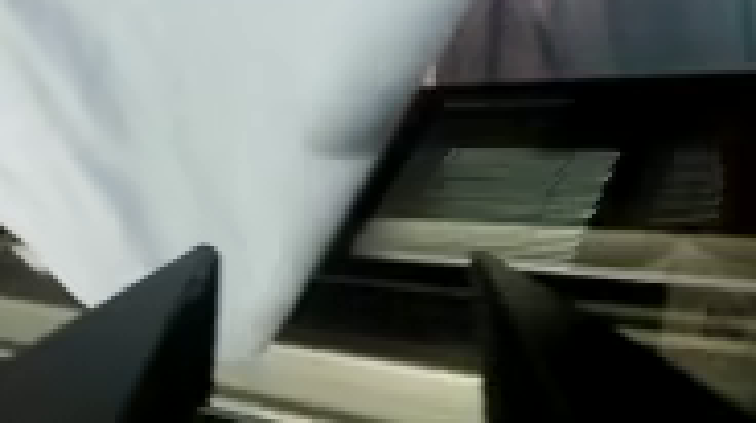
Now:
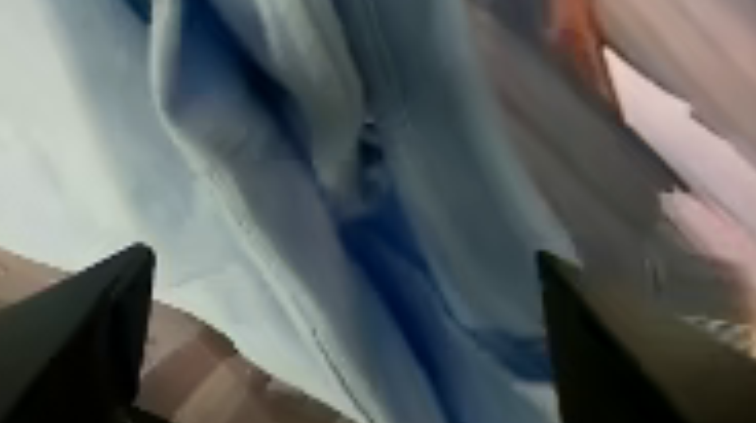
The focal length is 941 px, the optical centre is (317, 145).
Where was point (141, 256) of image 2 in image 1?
on the gripper
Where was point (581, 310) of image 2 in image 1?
on the gripper
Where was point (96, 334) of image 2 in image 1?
on the gripper
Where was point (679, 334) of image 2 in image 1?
on the gripper
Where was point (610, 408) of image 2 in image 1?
on the gripper
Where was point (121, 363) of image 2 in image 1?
on the gripper
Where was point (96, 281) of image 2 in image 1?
on the gripper
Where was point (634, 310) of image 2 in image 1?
on the gripper
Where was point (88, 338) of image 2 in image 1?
on the gripper
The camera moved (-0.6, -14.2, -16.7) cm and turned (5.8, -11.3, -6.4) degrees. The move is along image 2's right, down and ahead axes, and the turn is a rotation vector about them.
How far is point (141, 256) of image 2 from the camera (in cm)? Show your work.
Same point in image 1: it moves with the camera, so can't triangulate
Depth by eye ≈ 16.0 cm
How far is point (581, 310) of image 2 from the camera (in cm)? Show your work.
Same point in image 1: it moves with the camera, so can't triangulate
Depth by eye ≈ 14.1 cm
